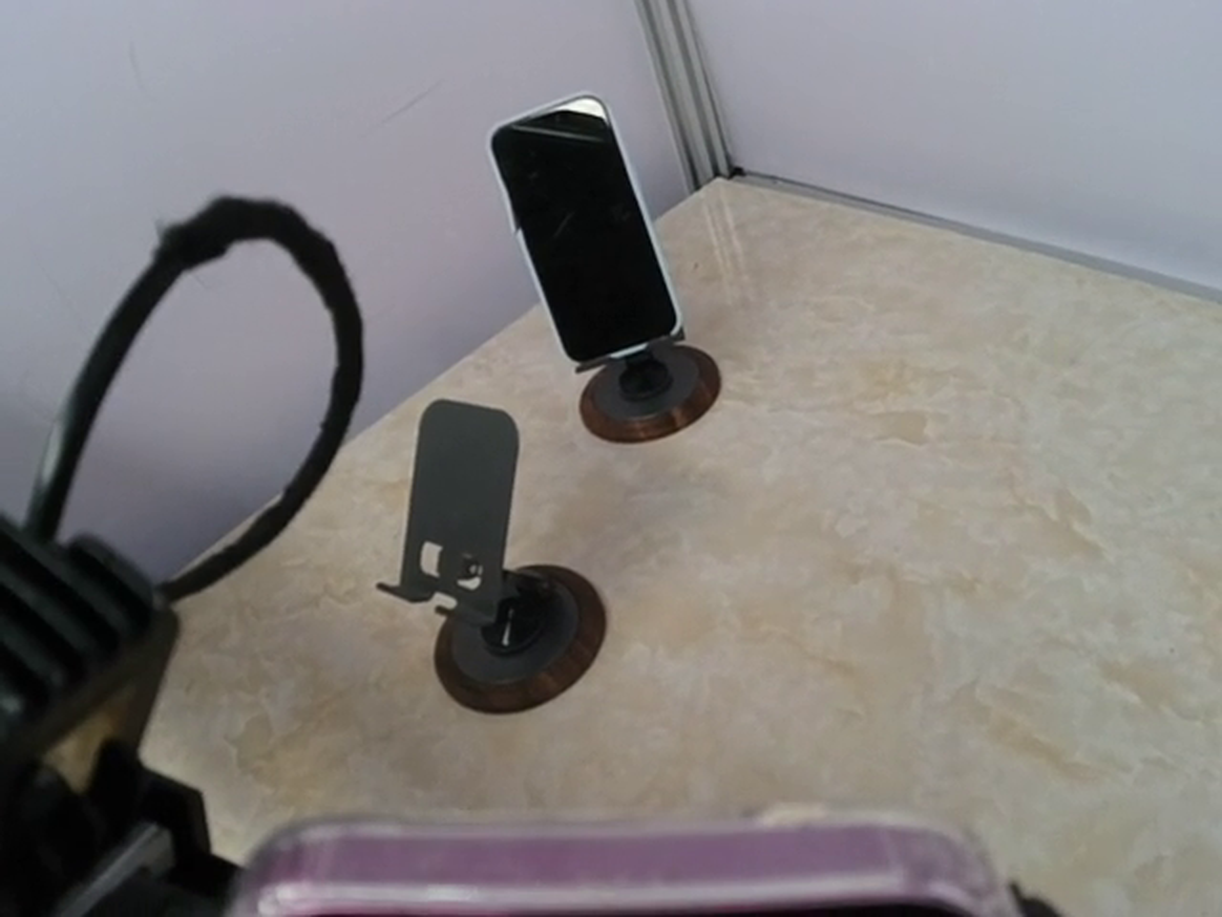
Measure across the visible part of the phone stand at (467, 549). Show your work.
Real span ≈ 14.0 cm
Edge pixels: (417, 446), (542, 702)
Span in pixels = √((542 - 417)² + (702 - 446)²) = 285 px
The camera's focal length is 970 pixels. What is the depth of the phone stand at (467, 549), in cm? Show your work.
Distance = focal length · real span / span in pixels = 970 · 14.0 / 285 = 47.6 cm
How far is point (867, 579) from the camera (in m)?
0.469
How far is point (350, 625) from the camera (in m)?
0.554
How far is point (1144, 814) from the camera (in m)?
0.339
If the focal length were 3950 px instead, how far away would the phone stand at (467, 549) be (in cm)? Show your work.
Distance = focal length · real span / span in pixels = 3950 · 14.0 / 285 = 194.0 cm
